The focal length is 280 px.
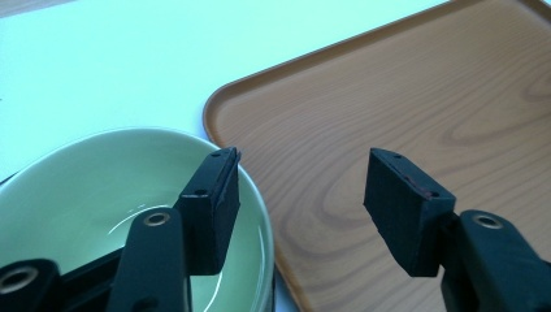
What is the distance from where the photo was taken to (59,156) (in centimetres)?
12.9

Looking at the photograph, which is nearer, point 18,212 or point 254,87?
point 18,212

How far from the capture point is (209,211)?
7.3 cm

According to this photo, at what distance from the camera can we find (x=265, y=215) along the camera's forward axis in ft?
0.402

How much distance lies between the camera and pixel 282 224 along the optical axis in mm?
190

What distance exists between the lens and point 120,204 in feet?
0.535

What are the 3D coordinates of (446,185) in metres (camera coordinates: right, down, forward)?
(0.128, 0.022, 0.210)

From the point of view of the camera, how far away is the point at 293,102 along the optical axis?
23.6cm

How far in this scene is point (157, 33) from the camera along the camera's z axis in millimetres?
262

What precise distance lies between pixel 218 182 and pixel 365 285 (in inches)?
5.51

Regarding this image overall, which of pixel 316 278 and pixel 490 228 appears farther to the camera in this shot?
pixel 316 278

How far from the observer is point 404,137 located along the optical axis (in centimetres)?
22.7

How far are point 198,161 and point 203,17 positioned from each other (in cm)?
19.3

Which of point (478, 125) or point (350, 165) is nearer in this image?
point (350, 165)

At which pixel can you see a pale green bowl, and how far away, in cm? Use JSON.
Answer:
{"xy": [85, 195], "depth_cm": 14.7}

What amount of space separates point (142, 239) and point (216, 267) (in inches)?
0.92

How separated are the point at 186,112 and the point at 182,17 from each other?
11.3cm

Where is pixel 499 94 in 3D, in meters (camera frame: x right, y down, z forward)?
(0.202, -0.056, 0.252)
